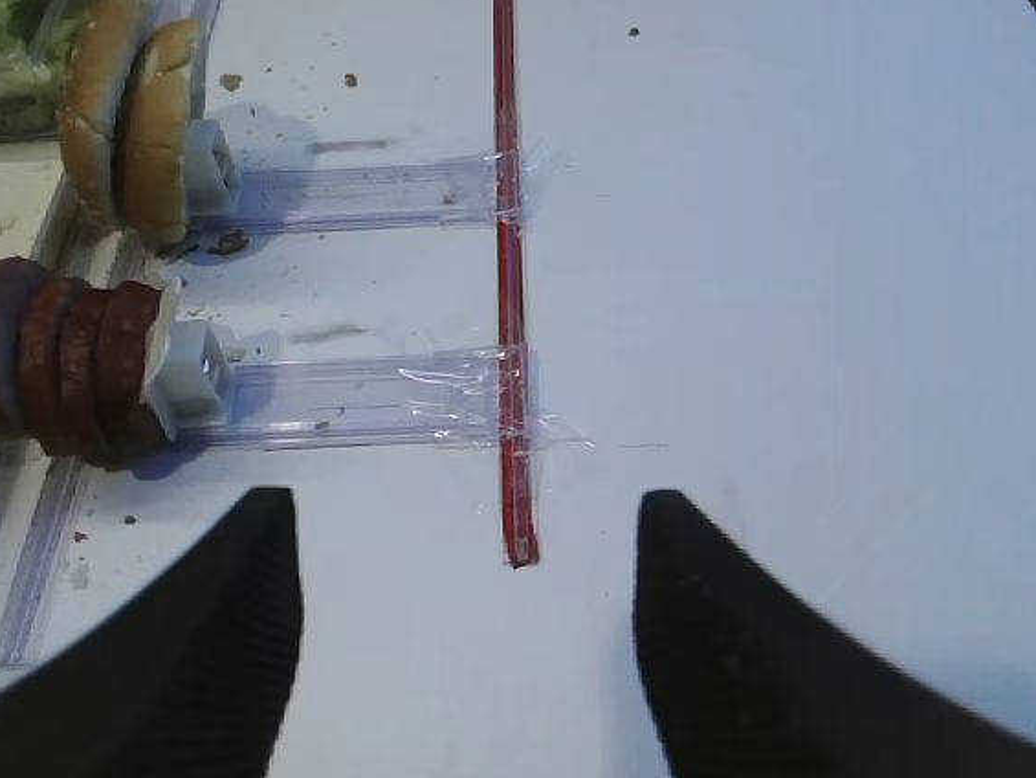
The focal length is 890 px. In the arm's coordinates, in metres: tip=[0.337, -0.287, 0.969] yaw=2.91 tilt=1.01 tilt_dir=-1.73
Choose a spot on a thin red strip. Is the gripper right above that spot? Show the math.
Thin red strip: at (506, 226)
Going straight down, the gripper lands: below the image
Error right in the image ≈ -0.002 m
Error up in the image ≈ 0.216 m
Image right, in the arm's axes = (cos(yaw), sin(yaw)) = (cos(2.91), sin(2.91)) = (-0.973, 0.230)
Image up, in the arm's axes = (-sin(yaw), cos(yaw)) = (-0.230, -0.973)
Move = error right × image right + error up × image up = -0.002 × (-0.973, 0.230) + 0.216 × (-0.230, -0.973) = (-0.048, -0.211) m
Goal = tip + move = (0.337, -0.287) + (-0.048, -0.211) = (0.289, -0.498) m
Distance to move = √((-0.048)² + (-0.211)²) = 0.216 m
Lined up (within 0.02 m)? 0.216 ≥ 0.02, so no
